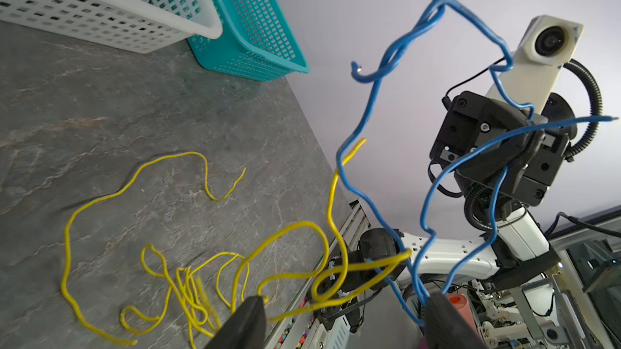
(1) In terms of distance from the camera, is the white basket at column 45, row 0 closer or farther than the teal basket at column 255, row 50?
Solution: Closer
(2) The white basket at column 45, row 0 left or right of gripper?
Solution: Left
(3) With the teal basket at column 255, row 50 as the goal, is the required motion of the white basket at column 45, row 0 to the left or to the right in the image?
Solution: Right
